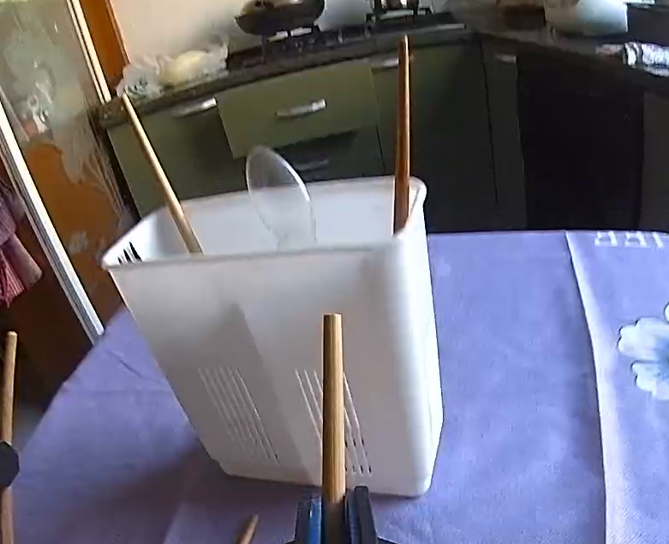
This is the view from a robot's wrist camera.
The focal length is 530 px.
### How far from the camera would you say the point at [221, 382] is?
0.8 feet

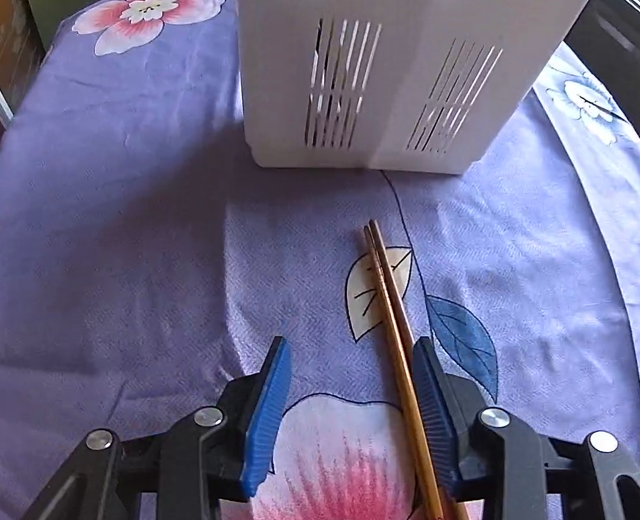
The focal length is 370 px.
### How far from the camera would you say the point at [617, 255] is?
0.7 feet

